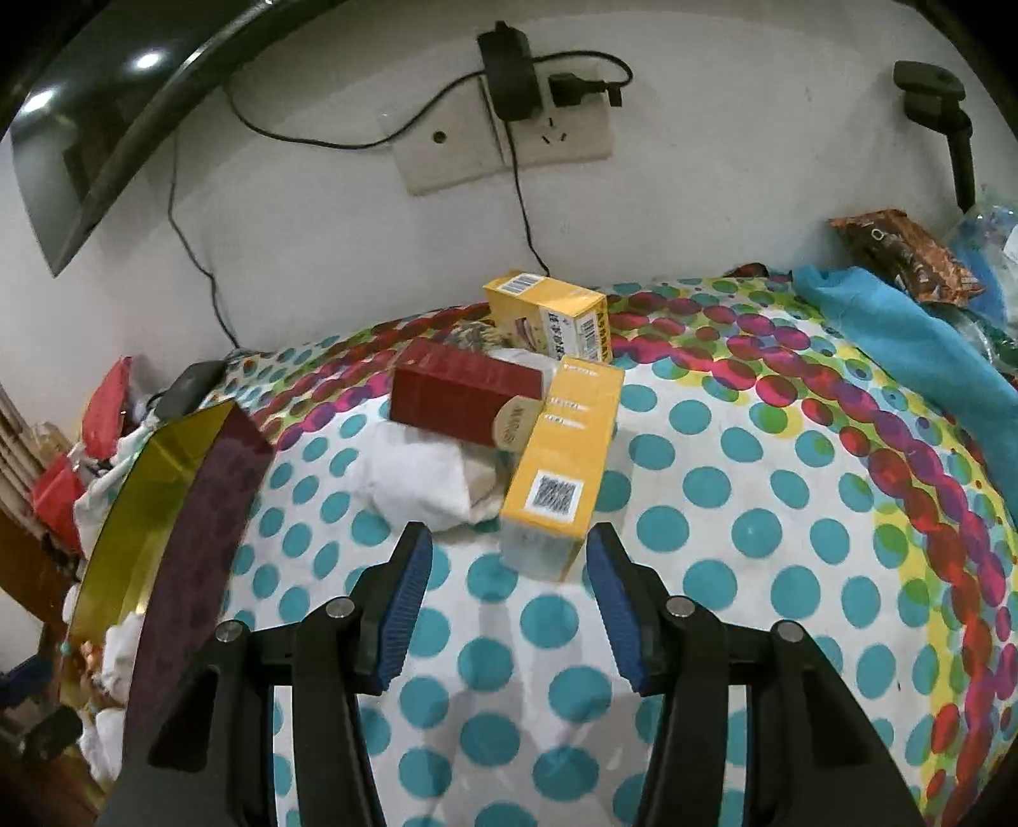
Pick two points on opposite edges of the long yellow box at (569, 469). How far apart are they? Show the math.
Actual span ≈ 3.0 cm
Opposite edges: (522, 454), (600, 480)
Span in pixels = √((600 − 522)² + (480 − 454)²) = 82 px
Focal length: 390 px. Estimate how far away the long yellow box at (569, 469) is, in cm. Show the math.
Distance = focal length × actual span / span in pixels = 390 × 3.0 / 82 = 14.3 cm
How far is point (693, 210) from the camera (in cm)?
26.6
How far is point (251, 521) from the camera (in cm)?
23.4
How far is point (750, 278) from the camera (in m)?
0.291
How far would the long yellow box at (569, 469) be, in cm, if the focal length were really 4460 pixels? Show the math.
Distance = focal length × actual span / span in pixels = 4460 × 3.0 / 82 = 163.2 cm
